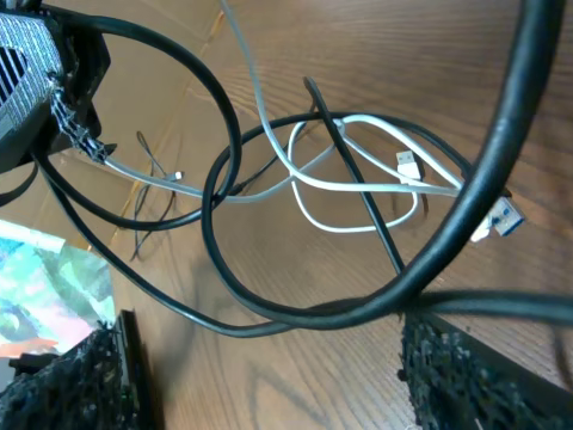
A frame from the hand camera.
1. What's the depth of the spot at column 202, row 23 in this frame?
0.874 metres.
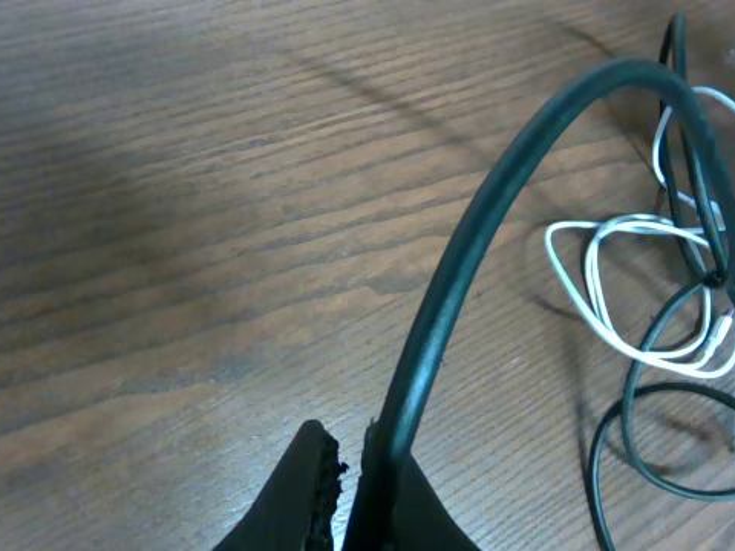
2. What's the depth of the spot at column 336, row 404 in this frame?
0.211 metres.
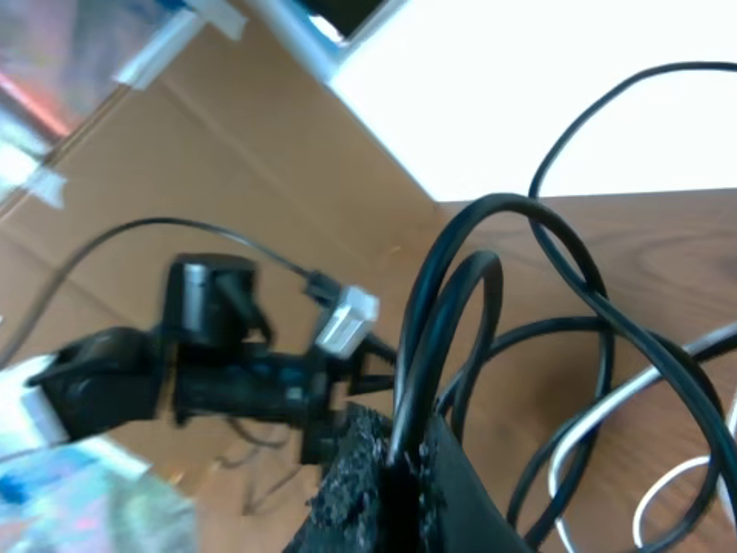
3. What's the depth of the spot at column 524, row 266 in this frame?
0.702 metres.
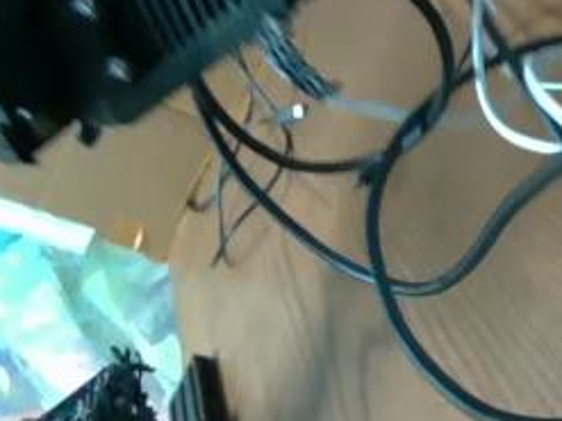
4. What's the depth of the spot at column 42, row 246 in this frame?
1.061 metres.
